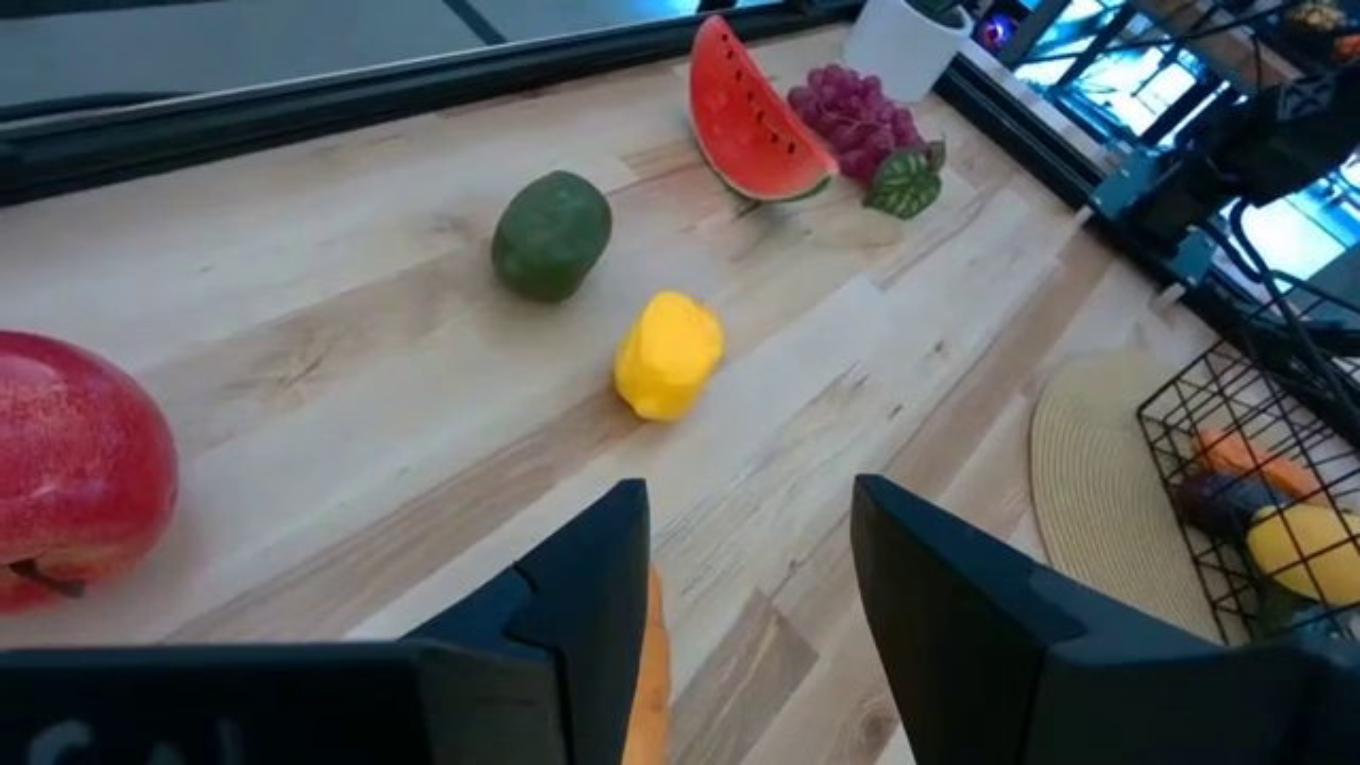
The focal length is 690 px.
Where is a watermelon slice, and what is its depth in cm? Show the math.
Pixel: (768, 156)
Edges: (704, 151), (776, 94)
Span in pixels = √((776 − 704)² + (151 − 94)²) = 92 px
Real span ≈ 6.2 cm
Distance from the camera = focal length × real span ÷ span in pixels = 690 × 6.2 ÷ 92 = 46.5 cm
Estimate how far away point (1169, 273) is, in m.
0.631
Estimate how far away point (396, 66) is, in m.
0.392
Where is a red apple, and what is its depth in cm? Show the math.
Pixel: (88, 445)
Edges: (89, 353), (89, 581)
Span in pixels = 581 − 353 = 228 px
Real span ≈ 6.6 cm
Distance from the camera = focal length × real span ÷ span in pixels = 690 × 6.6 ÷ 228 = 20.0 cm
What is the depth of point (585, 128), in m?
0.447
